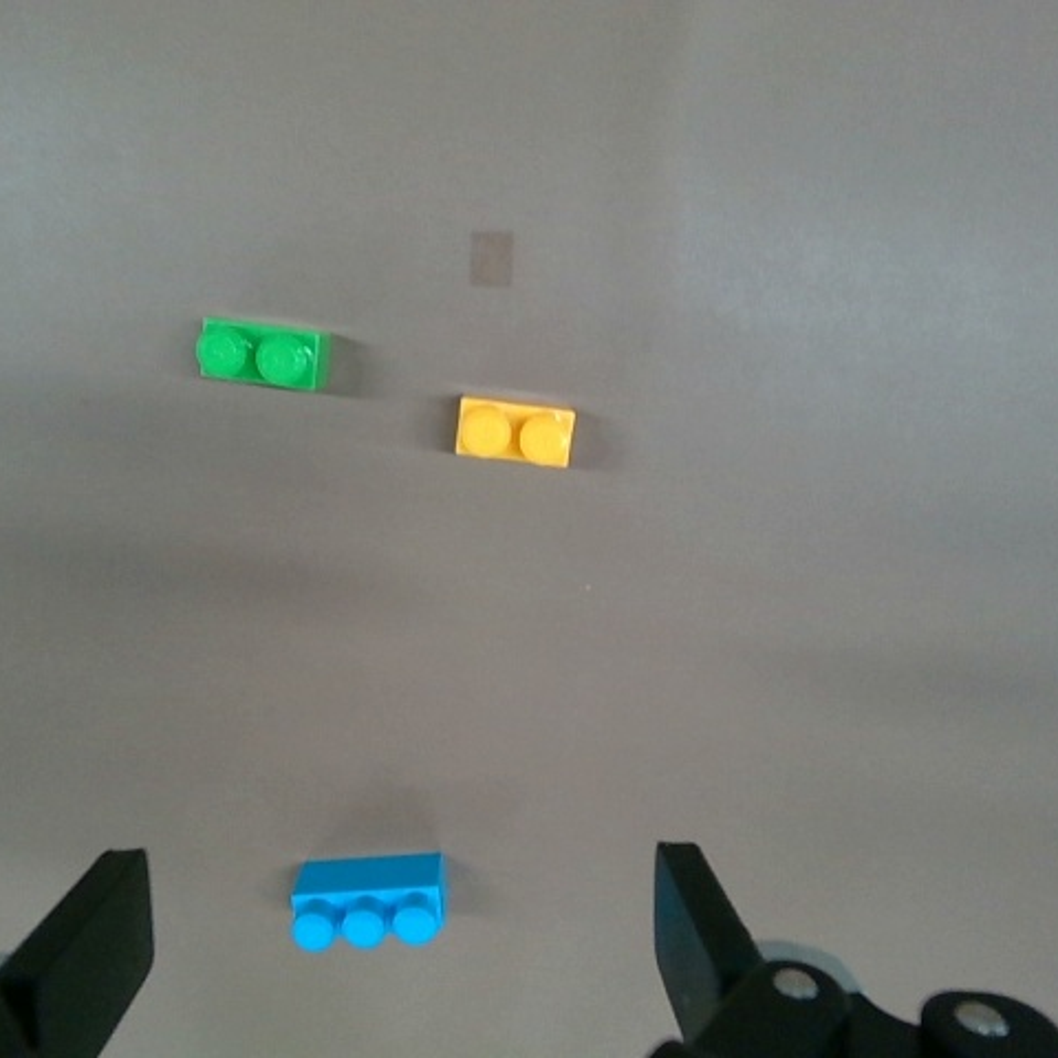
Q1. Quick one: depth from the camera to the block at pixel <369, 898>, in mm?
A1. 533 mm

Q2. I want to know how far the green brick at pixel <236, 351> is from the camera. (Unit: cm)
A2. 44.2 cm

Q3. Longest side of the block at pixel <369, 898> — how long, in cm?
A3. 9.5 cm

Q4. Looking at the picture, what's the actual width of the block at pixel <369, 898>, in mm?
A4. 55 mm

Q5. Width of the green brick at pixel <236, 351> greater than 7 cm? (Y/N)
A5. N

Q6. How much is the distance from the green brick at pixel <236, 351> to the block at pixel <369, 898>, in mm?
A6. 340 mm

